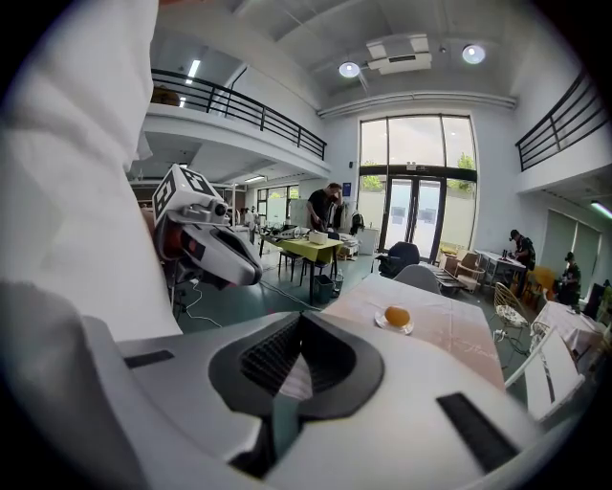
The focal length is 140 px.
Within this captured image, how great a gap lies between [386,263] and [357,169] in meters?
3.776

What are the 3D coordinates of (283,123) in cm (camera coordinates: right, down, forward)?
(-58.8, -322.5, 328.9)

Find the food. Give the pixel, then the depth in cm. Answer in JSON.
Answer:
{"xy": [396, 317], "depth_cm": 42.6}

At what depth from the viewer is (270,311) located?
1606 millimetres

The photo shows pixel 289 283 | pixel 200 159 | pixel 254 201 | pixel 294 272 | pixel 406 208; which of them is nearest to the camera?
pixel 289 283

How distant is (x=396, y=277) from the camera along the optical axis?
41.21 inches

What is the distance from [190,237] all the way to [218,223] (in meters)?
0.067

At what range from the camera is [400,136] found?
3.413 metres

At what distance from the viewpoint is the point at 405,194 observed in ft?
12.005

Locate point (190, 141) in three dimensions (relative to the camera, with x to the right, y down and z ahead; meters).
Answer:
(-2.256, -1.991, 2.059)

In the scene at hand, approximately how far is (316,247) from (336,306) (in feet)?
3.561

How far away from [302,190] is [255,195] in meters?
2.445

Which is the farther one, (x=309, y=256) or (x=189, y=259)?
(x=309, y=256)

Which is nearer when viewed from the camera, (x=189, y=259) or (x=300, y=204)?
(x=189, y=259)

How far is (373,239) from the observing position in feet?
13.204

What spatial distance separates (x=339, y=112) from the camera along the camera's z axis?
386.7cm

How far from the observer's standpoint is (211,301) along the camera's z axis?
1609 millimetres

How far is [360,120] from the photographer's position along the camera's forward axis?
4.009 m
